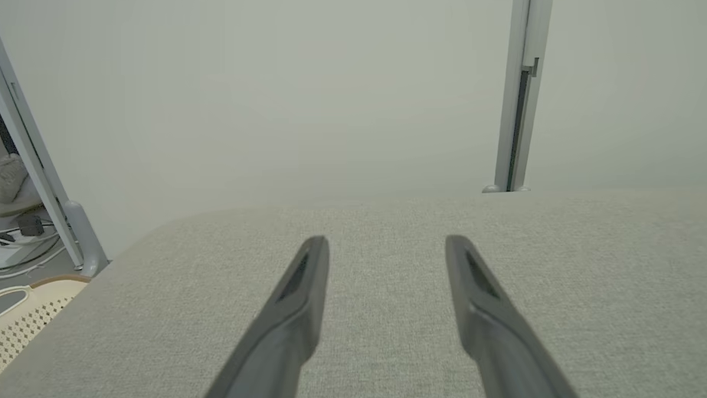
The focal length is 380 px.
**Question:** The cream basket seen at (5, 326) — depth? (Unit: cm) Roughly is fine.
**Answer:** Looks like 80cm.

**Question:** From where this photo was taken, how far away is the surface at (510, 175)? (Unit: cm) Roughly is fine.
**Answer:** Roughly 81cm.

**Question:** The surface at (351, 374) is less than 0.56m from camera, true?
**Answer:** yep

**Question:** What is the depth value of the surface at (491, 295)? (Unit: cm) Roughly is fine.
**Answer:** Depth: 8cm.

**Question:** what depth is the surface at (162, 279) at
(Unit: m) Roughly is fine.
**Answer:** Estimated at 0.39m.

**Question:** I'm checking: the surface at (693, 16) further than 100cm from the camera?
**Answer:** nope

